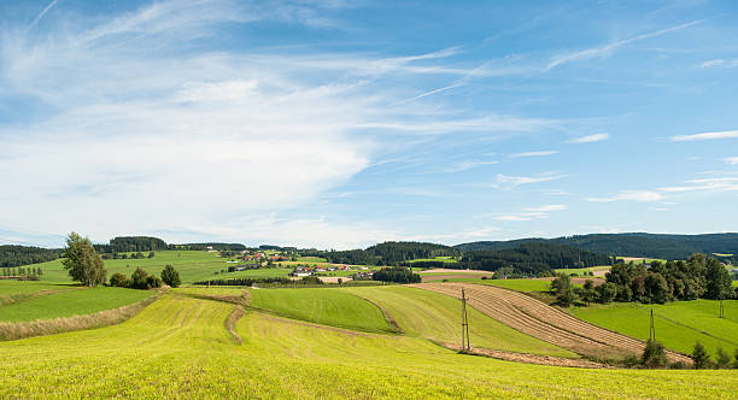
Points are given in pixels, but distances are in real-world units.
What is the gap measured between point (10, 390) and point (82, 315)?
45.7 m

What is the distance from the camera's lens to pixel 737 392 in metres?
18.2

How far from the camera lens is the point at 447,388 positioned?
15.8 metres

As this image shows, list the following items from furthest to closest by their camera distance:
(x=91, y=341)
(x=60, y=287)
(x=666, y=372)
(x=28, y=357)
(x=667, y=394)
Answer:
1. (x=60, y=287)
2. (x=91, y=341)
3. (x=666, y=372)
4. (x=28, y=357)
5. (x=667, y=394)

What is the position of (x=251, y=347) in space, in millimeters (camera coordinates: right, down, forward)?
(-13917, 17486, 44125)

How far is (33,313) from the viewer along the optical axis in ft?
150

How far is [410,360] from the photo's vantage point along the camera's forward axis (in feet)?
132

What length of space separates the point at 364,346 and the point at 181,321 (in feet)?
102

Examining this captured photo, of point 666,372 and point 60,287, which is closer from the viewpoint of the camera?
point 666,372

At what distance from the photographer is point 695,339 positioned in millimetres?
78062

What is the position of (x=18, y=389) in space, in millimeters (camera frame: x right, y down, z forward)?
(-12598, 6830, 13406)

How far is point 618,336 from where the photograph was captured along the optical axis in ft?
258

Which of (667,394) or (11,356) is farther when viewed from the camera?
(11,356)

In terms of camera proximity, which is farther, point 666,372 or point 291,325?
point 291,325

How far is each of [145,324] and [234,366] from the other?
48.9 metres

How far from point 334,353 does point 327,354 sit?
1821mm

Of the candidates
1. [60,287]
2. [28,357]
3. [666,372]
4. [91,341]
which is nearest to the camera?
[28,357]

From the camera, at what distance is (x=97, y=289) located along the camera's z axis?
7356 cm

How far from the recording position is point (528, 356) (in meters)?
55.7

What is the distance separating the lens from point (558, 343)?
70.4m

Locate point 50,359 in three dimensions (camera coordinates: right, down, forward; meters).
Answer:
(-16.98, 8.51, 19.84)

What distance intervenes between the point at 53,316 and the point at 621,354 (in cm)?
8385

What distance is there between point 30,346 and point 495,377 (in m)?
37.9
